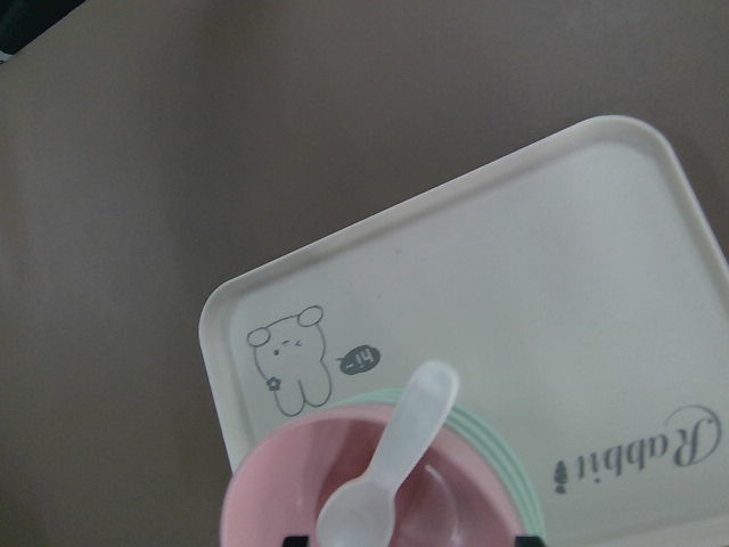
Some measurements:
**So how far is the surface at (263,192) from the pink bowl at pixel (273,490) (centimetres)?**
20.5

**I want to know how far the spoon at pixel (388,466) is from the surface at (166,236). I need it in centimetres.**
26.5

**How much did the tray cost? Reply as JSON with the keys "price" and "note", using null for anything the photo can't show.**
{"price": null, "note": "The photo can't show what the tray cost."}

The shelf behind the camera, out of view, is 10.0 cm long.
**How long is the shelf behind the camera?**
The shelf behind the camera is 10.0 cm long.

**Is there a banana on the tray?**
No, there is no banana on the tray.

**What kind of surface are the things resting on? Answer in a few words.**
A plain, dark brownish-grey surface.

